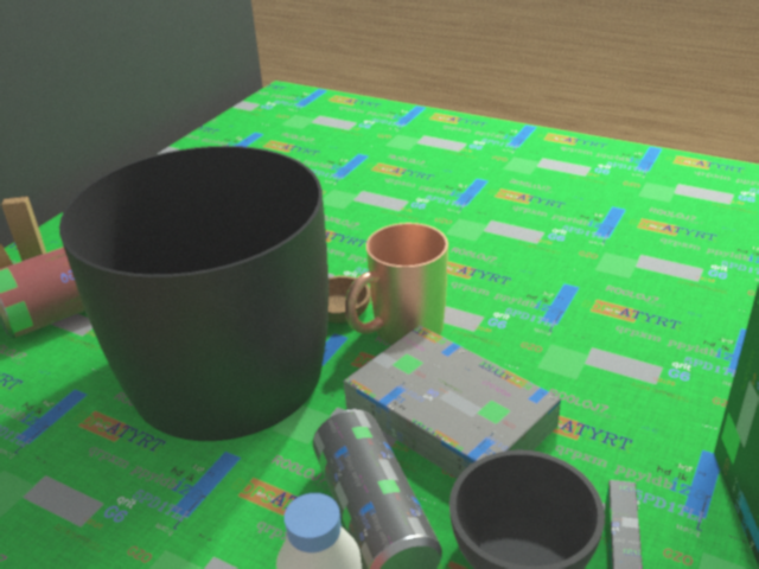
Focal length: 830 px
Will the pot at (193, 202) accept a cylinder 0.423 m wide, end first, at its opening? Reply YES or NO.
NO
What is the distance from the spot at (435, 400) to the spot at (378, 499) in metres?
0.127
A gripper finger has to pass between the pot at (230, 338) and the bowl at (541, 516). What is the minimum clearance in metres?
0.165
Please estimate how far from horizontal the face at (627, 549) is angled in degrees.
0
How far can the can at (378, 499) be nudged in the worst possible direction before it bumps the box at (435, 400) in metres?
0.017
